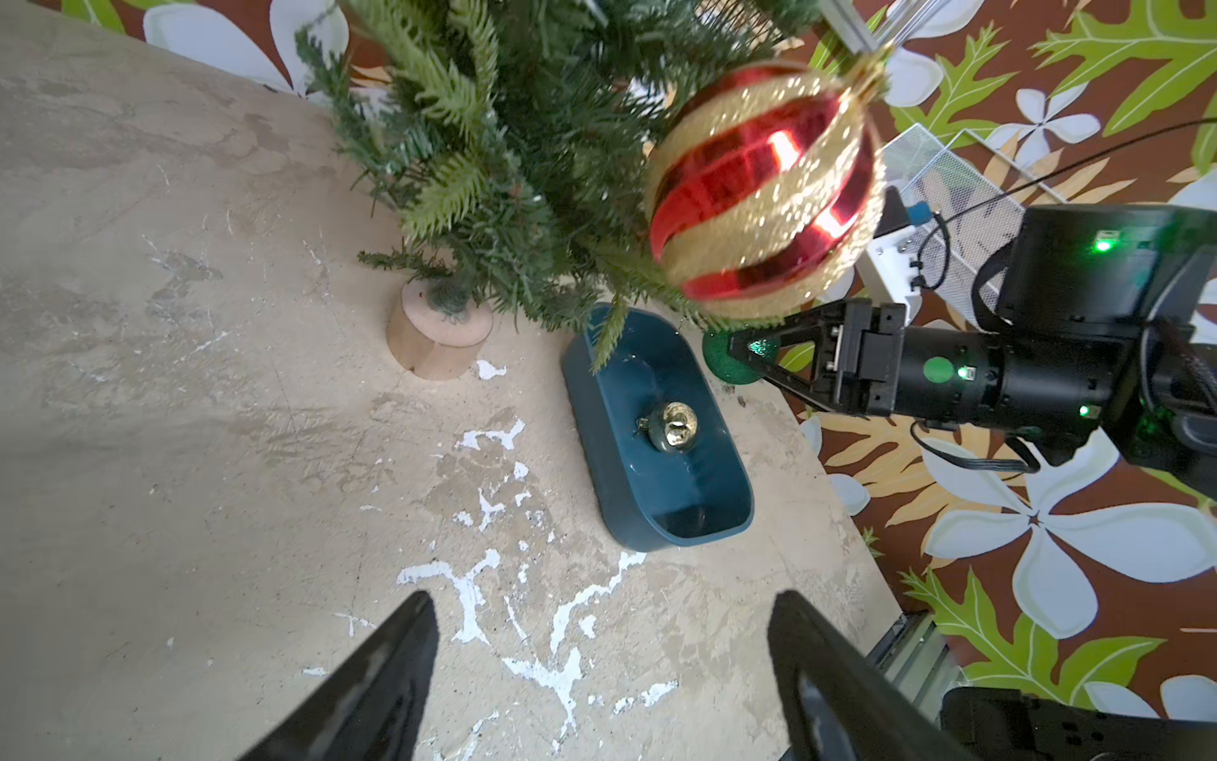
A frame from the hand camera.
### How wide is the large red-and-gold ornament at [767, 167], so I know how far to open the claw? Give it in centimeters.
7.1

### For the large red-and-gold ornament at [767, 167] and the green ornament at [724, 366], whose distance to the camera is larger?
green ornament

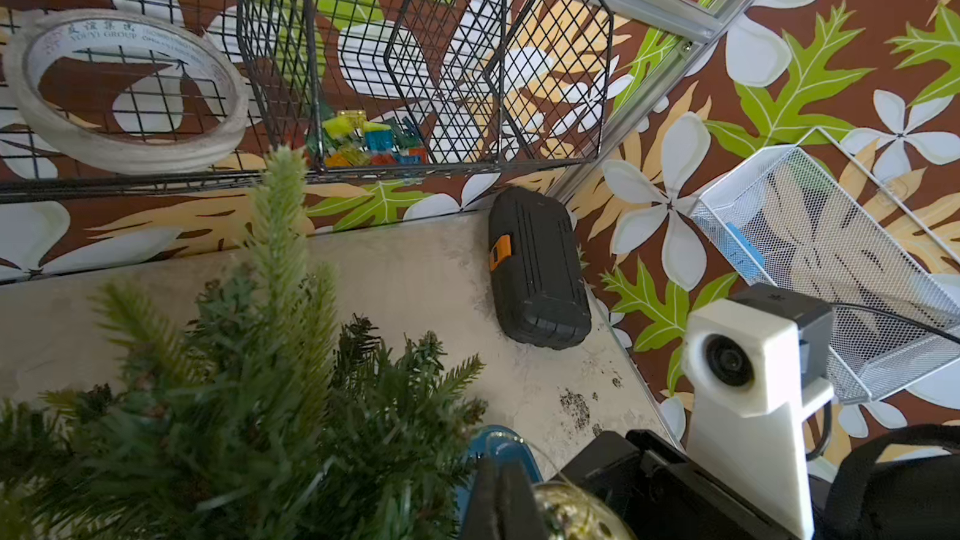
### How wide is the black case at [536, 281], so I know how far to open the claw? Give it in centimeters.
15.0

